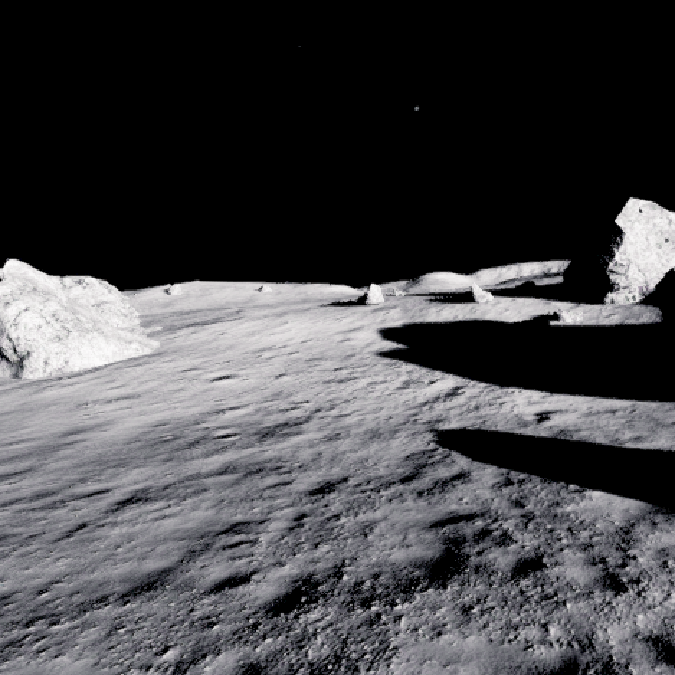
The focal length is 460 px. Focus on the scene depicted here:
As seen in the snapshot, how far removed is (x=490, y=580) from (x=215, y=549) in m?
4.30

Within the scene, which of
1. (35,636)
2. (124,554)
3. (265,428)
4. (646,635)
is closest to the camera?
(646,635)

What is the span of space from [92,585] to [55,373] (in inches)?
979

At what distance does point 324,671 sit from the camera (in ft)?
15.6

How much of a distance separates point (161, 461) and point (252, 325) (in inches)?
932

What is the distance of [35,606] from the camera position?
6479 millimetres

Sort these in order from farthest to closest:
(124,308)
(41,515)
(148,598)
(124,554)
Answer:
(124,308) > (41,515) > (124,554) > (148,598)

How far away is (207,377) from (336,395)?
767cm

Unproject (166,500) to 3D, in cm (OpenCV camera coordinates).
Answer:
(-360, 343, 1021)

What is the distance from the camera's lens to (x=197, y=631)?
5.59m

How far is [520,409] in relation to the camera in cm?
1673

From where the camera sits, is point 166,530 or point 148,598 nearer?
point 148,598

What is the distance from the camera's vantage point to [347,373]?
23.8 meters

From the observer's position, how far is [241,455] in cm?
1311

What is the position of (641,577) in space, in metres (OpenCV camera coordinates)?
(3.93, 3.09, 5.93)

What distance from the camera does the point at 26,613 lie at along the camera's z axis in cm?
632

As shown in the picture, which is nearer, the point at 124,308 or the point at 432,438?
the point at 432,438

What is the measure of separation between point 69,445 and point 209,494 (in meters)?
7.22

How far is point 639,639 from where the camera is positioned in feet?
15.6

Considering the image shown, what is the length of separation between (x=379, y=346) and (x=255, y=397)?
1137 cm

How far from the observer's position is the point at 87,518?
9492 millimetres

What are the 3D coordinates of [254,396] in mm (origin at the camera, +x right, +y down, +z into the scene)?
(-3550, 2521, 20343)

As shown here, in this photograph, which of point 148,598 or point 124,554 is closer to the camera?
point 148,598
